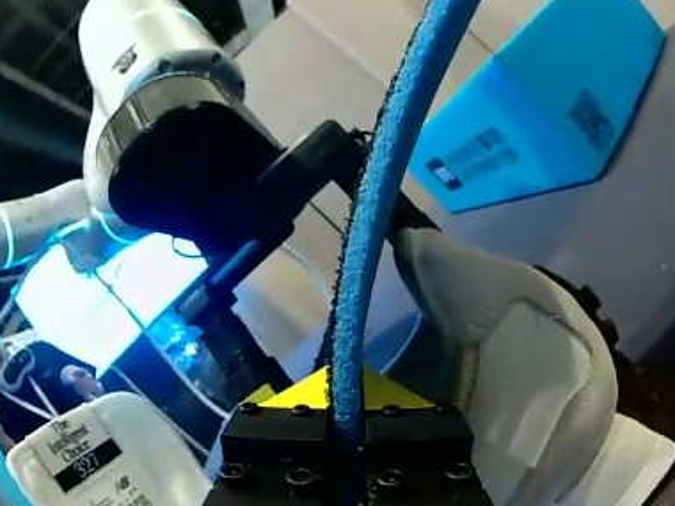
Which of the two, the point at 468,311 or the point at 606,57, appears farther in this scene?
the point at 606,57

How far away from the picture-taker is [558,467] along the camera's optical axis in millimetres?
86

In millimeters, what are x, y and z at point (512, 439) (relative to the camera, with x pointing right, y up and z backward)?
(51, -57, -93)

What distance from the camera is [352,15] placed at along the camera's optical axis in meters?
1.69

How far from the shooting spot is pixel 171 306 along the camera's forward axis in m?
1.70

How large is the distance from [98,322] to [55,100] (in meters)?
3.90

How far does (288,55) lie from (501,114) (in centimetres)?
170.3

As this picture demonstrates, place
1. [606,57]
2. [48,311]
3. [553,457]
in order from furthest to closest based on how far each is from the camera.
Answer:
1. [48,311]
2. [606,57]
3. [553,457]

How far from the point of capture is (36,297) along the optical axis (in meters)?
1.43

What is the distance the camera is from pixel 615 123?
0.27 metres

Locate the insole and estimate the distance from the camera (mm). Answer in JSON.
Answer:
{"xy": [412, 98], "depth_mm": 67}

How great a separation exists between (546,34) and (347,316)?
33.0cm

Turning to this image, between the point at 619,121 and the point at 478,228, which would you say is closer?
the point at 619,121

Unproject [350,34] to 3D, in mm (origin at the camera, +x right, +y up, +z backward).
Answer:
(61, 1104, -1666)

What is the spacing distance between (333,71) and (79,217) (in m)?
1.51

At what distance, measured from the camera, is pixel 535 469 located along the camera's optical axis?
86 mm

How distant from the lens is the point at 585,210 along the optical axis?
0.26 m

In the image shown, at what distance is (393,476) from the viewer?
0.07 metres
